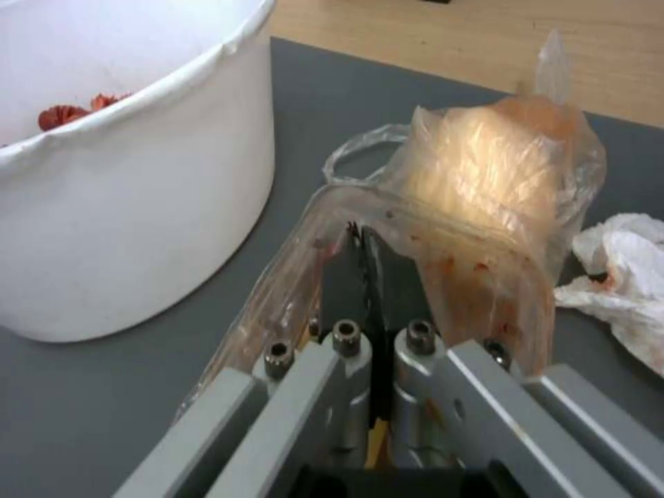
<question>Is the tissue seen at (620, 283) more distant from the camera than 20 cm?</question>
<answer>no</answer>
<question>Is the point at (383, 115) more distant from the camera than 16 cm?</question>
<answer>yes</answer>
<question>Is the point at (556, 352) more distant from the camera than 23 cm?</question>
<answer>no</answer>
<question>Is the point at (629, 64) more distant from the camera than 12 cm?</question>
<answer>yes</answer>
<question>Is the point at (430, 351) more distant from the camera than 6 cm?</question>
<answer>yes</answer>
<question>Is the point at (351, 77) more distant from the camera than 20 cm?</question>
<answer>yes</answer>
